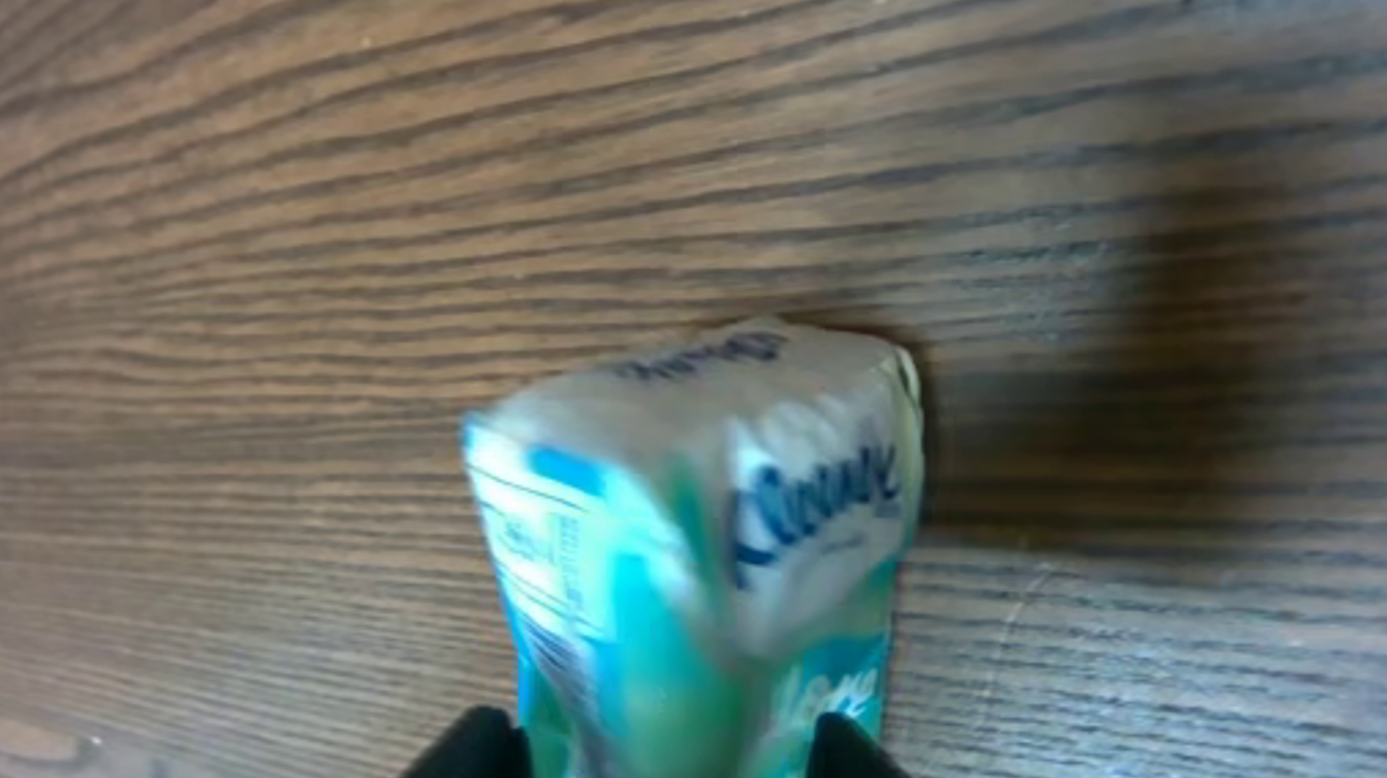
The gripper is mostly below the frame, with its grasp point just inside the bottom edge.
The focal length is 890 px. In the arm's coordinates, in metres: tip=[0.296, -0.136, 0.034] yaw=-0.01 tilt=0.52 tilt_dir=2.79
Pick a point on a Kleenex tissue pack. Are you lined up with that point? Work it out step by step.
Kleenex tissue pack: at (694, 472)
Spot straight below the gripper: (643, 757)
Gap right in the image: about 0.009 m
Gap up in the image: about 0.036 m
Image right, in the arm's axes = (cos(yaw), sin(yaw)) = (cos(-0.01), sin(-0.01)) = (1.000, -0.010)
Image up, in the arm's axes = (-sin(yaw), cos(yaw)) = (0.010, 1.000)
Move = gap right * image right + gap up * image up = 0.009 * (1.000, -0.010) + 0.036 * (0.010, 1.000) = (0.009, 0.036) m
New position = tip + move = (0.296, -0.136) + (0.009, 0.036) = (0.305, -0.100) m
Length of the move = sqrt(0.009^2 + 0.036^2) = 0.037 m
Lined up (within 0.02 m)? 0.037 >= 0.02, so no
